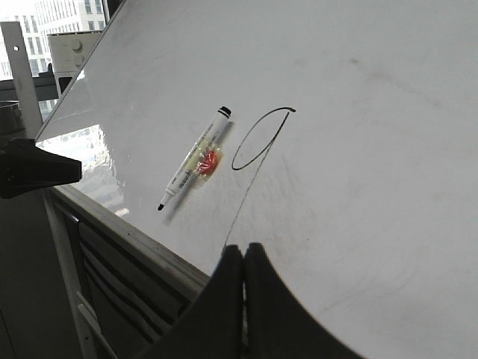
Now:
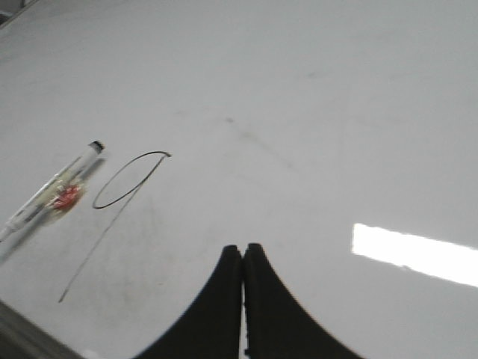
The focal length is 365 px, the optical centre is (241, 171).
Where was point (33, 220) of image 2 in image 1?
[185, 185]
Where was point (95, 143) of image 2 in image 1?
[223, 108]
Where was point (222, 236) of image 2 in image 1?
[365, 190]
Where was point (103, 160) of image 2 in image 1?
[232, 124]
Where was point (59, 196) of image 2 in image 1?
[202, 161]
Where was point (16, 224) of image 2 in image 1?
[173, 190]
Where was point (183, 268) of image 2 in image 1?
[327, 222]
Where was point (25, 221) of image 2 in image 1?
[180, 186]
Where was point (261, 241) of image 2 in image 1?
[409, 191]
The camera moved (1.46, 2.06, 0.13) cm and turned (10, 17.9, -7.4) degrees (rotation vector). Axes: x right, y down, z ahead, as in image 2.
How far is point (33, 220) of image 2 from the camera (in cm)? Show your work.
Match in image 1: (185, 185)
Lens distortion: small
With the camera's turn undone = (185, 185) rotated by (-10, -17.9, 7.4) degrees = (49, 239)
Parallax in y = 239 - 220 = 19 px
Pixels from centre = 239 - 171 = 68 px
Depth = (focal length * move down - pixels from centre * move ahead) / parallax = (365 * 2.06 - 68 * 0.13) / 19 = (751.9 - 8.84) / 19 = 743.06 / 19 = 39.1 cm
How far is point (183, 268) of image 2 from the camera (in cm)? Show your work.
Match in image 1: (327, 222)
Lens distortion: small
With the camera's turn undone = (327, 222) rotated by (-10, -17.9, 7.4) degrees = (201, 291)
Parallax in y = 291 - 268 = 23 px
Pixels from centre = 291 - 171 = 120 px
Depth = (focal length * move down - pixels from centre * move ahead) / parallax = (365 * 2.06 - 120 * 0.13) / 23 = (751.9 - 15.6) / 23 = 736.3 / 23 = 32.0 cm
